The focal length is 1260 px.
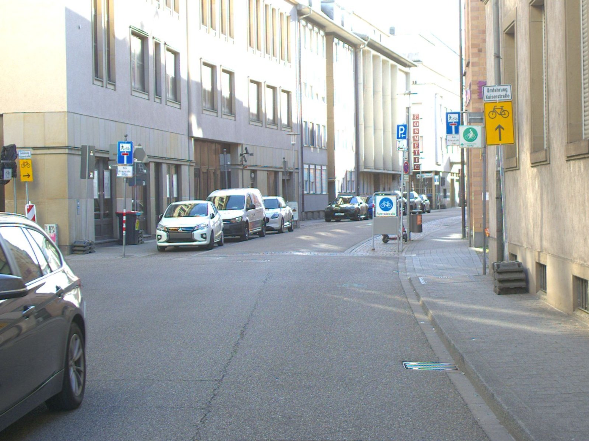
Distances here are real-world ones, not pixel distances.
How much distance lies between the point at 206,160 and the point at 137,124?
10112 millimetres

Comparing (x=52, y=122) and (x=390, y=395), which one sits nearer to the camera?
(x=390, y=395)

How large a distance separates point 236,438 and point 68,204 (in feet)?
91.7

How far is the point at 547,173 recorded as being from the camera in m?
17.6

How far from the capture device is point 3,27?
3546cm

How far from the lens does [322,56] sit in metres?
72.9

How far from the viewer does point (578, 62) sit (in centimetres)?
1441

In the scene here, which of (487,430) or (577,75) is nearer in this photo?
(487,430)

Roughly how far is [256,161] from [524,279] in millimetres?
41237

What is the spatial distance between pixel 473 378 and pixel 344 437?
3060 millimetres

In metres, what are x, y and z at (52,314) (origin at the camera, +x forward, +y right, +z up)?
(8.10, -1.55, -0.60)

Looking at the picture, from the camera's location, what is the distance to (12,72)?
1396 inches

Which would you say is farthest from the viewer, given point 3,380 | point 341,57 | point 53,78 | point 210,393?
point 341,57

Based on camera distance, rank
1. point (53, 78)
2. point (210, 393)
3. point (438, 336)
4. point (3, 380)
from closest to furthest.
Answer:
point (3, 380)
point (210, 393)
point (438, 336)
point (53, 78)

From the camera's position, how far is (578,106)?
1443 centimetres

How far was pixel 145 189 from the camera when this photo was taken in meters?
40.7

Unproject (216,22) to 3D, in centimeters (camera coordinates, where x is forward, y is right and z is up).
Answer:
(5283, -328, 823)

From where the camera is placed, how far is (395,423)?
871cm

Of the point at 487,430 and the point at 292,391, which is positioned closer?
the point at 487,430

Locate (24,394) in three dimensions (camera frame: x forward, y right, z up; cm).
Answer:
(715, -153, -98)

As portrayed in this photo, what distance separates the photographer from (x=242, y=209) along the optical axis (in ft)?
142

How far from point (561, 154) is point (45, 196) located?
22279mm

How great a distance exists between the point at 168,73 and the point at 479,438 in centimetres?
3866
